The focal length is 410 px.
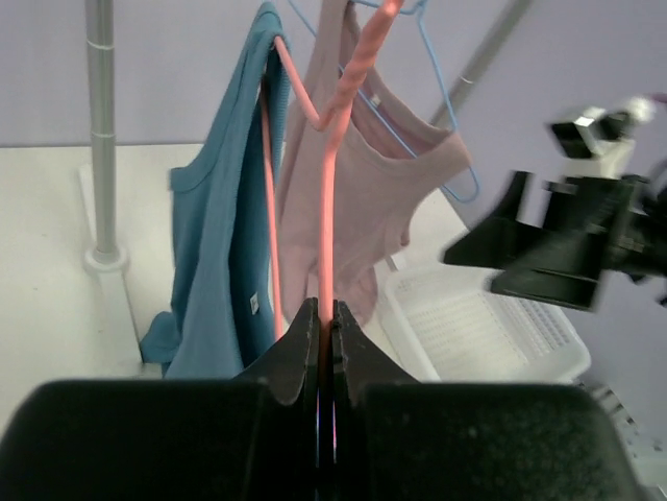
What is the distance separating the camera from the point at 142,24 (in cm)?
58.9

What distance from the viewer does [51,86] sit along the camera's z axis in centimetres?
60.7

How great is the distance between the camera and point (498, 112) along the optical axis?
0.948m

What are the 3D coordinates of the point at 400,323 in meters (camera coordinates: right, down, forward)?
(0.099, 0.103, 0.610)

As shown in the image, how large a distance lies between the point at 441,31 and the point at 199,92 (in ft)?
1.693

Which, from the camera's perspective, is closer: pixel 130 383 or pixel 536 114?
pixel 130 383

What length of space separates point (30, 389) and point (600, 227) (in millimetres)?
619

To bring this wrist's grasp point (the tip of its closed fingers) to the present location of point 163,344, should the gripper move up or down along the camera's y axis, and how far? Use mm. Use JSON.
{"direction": "down", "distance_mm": 102}

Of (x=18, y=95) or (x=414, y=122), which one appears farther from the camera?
(x=18, y=95)

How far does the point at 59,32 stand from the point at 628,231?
2.333 ft

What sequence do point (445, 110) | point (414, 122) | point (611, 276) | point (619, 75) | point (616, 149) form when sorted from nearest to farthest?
point (616, 149), point (414, 122), point (619, 75), point (611, 276), point (445, 110)

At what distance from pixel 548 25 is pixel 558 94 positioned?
0.460 feet

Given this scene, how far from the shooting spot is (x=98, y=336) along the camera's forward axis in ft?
1.786

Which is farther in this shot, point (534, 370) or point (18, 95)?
point (534, 370)

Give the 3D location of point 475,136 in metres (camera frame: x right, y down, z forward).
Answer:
(0.353, -0.296, 1.014)

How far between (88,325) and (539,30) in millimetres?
993

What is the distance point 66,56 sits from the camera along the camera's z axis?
0.582 m

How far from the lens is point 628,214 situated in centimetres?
29.0

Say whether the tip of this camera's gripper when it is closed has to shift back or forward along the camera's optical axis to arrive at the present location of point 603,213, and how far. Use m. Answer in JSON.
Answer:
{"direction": "forward", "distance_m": 0.147}

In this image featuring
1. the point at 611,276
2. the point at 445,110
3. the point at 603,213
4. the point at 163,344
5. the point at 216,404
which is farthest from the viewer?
the point at 445,110

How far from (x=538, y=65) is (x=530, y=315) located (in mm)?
528

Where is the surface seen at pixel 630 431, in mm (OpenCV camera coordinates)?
(580, 348, 790)

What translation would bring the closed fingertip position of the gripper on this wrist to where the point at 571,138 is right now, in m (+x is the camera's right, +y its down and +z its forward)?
(0.205, -0.119, 0.196)

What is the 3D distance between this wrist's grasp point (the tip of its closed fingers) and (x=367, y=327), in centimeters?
56.9

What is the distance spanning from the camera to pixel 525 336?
80.1 cm

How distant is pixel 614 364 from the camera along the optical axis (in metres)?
0.829

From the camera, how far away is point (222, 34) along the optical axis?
65.6 cm
